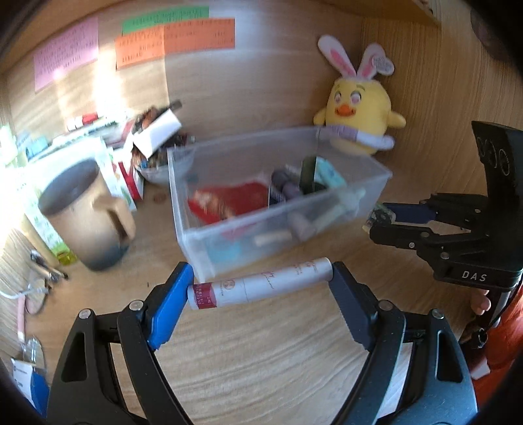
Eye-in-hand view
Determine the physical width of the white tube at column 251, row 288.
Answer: 14 mm
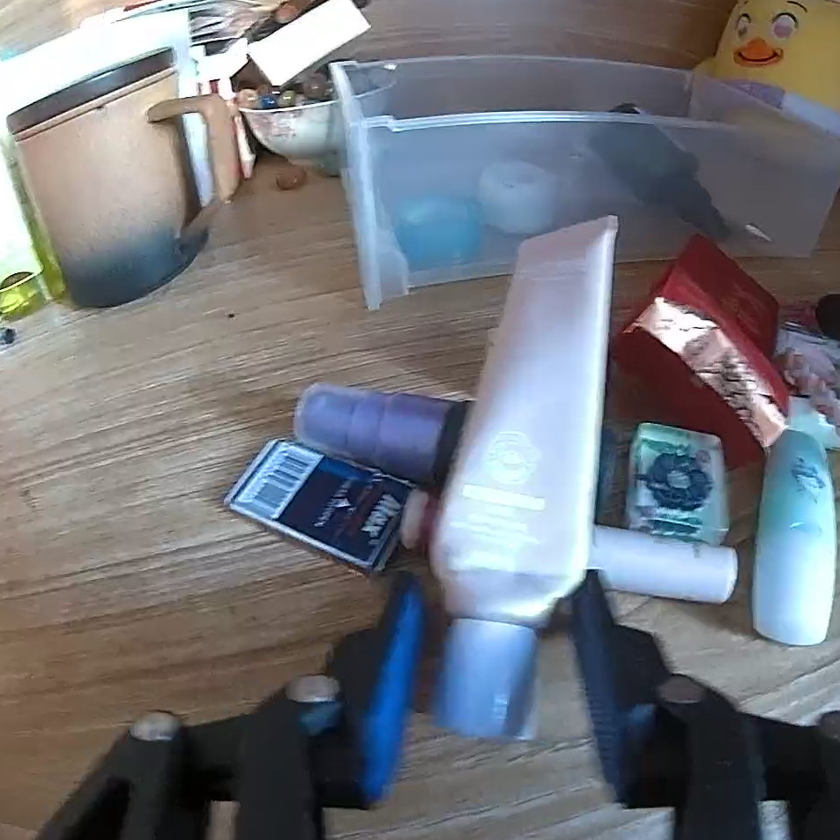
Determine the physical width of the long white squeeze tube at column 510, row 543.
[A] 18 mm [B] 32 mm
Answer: B
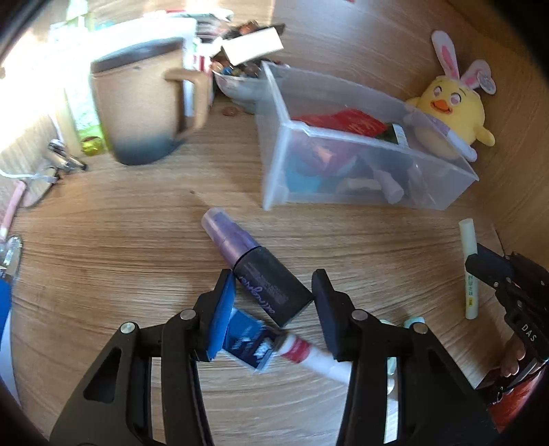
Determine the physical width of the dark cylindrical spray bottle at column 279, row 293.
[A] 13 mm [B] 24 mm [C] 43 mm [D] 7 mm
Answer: B
